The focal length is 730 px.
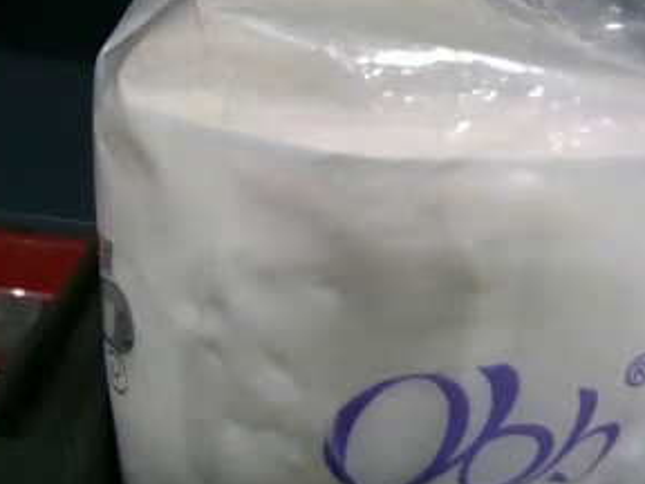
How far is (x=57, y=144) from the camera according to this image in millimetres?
417

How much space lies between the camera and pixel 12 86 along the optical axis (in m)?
0.439

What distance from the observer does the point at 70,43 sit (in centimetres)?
46.4

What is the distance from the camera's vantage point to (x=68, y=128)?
0.425 metres

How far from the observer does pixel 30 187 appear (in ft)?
1.304

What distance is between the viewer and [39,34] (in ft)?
1.507
